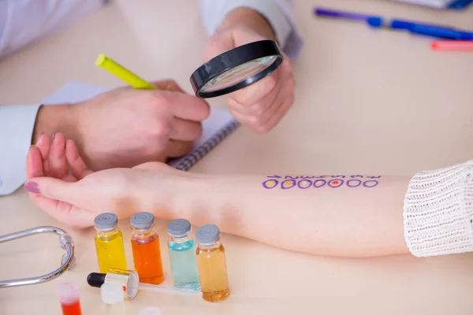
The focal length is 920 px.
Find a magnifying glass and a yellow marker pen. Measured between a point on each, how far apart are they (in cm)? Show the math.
Magnifying glass: at (236, 68), depth: about 70.5 cm
Yellow marker pen: at (123, 73), depth: about 81.9 cm
Gap across the image: about 10.1 cm
Depth gap = 81.9 - 70.5 = 11.4 cm
Distance = sqrt(gap across the image^2 + depth gap^2) = sqrt(10.1^2 + 11.4^2) = 15.2 cm
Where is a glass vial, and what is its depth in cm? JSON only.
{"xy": [211, 264], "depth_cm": 66.8}
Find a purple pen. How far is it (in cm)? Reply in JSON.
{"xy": [340, 14], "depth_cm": 105.2}
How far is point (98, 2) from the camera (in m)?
1.112
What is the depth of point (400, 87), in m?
0.914
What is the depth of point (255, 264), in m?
0.705
